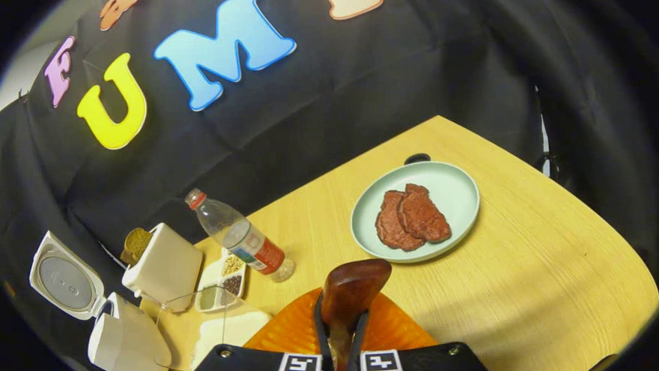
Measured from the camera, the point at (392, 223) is 35.4cm away.
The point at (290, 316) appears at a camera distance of 10.3cm.
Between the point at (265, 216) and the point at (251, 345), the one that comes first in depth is the point at (251, 345).
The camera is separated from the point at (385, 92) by 61.9cm.
